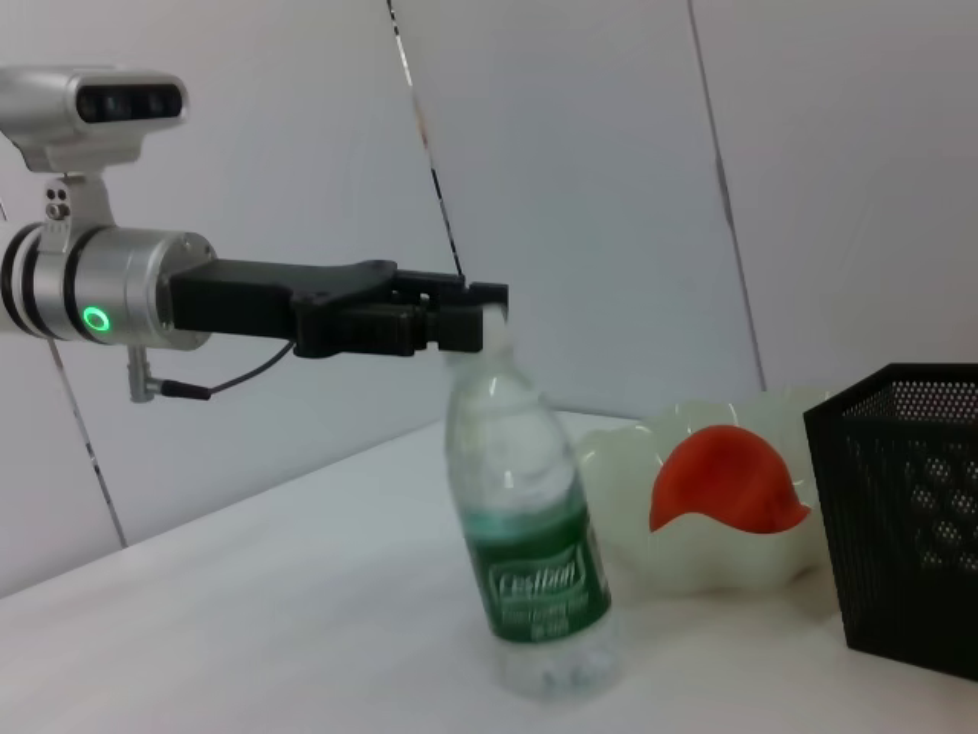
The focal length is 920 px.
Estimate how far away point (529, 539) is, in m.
0.40
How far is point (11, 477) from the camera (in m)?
0.80
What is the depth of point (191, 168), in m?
0.86
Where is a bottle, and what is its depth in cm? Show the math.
Position in the image: (521, 505)
Endpoints: (481, 352), (569, 692)
Apparent size = √((569 - 481)² + (692 - 352)²) = 351 px
True size ≈ 15.8 cm
Distance from the camera = focal length · true size / apparent size = 920 · 15.8 / 351 = 41.4 cm
